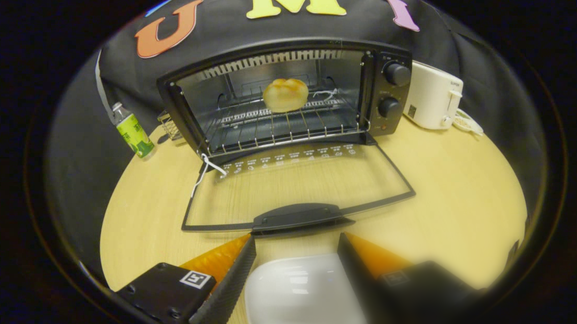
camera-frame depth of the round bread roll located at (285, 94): 22.1 centimeters
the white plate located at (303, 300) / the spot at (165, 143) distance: 50.1 centimeters
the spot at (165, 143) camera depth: 38.6 centimeters
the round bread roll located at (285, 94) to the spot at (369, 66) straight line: 12.2 centimeters
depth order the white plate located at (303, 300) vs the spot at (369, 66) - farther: the spot at (369, 66)
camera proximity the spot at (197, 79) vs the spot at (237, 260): the spot at (237, 260)
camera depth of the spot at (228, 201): 21.2 centimeters
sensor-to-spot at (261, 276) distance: 13.0 centimeters
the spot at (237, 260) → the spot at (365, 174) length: 20.0 centimeters
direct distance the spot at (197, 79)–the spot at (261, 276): 30.6 centimeters
